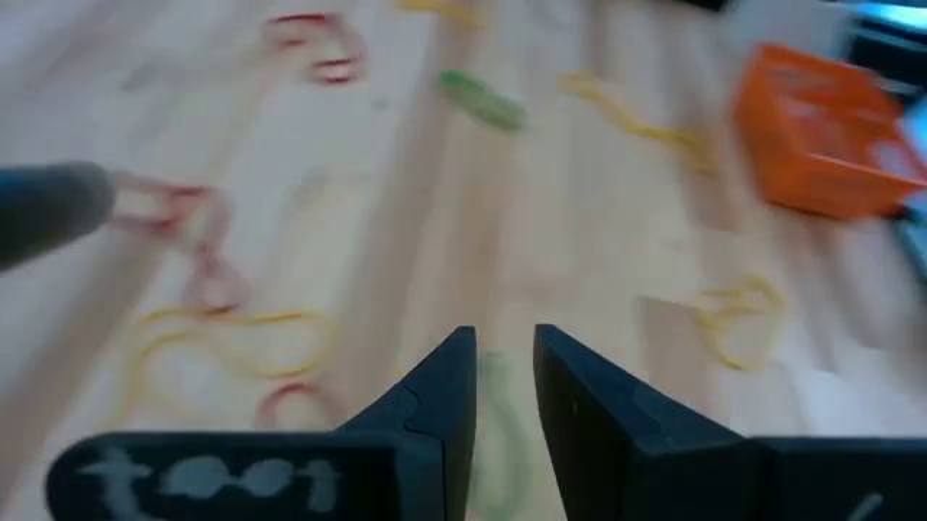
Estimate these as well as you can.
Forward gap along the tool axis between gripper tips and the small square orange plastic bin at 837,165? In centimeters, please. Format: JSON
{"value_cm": 22.7}
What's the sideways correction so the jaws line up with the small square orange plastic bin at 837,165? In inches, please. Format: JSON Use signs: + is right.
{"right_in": 9.6}
